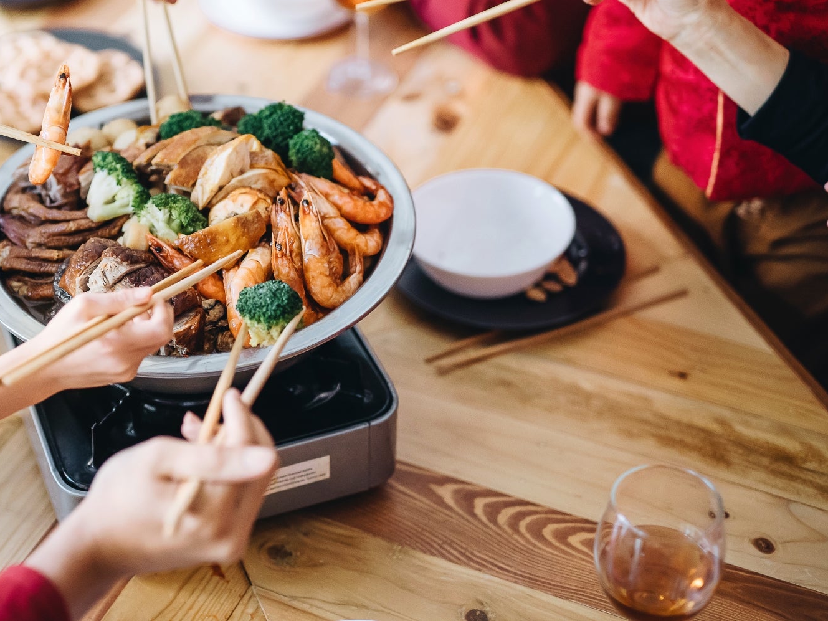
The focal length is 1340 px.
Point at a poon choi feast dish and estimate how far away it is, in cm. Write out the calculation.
Location: (190, 220)
Endpoints: (0, 212), (377, 227)
Span in pixels = √((377 - 0)² + (227 - 212)²) = 377 px
Real span ≈ 28.4 cm
Depth = focal length · real span / span in pixels = 1340 · 28.4 / 377 = 100.9 cm
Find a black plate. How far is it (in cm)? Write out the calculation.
Location: (526, 312)
Endpoints: (418, 307), (623, 260)
Span in pixels = √((623 - 418)² + (307 - 260)²) = 210 px
Real span ≈ 17.9 cm
Depth = focal length · real span / span in pixels = 1340 · 17.9 / 210 = 114.2 cm
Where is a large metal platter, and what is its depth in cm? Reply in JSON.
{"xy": [202, 364], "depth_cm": 90.3}
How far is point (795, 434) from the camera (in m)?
1.04
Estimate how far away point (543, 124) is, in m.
1.35
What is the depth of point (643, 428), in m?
1.05
